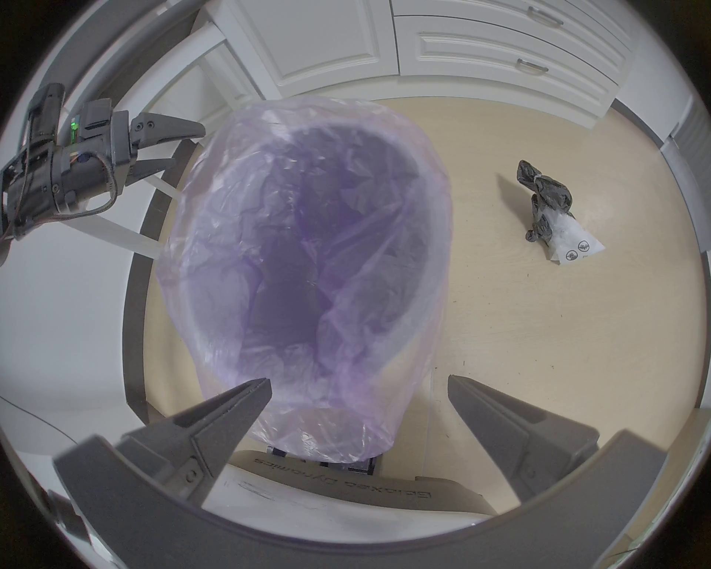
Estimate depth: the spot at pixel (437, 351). 11.9 inches
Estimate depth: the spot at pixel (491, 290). 11.9 inches
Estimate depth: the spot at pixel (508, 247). 12.1 inches
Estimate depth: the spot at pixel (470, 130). 14.7 inches
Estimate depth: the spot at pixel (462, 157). 14.3 inches
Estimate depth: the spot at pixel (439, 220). 4.1 inches
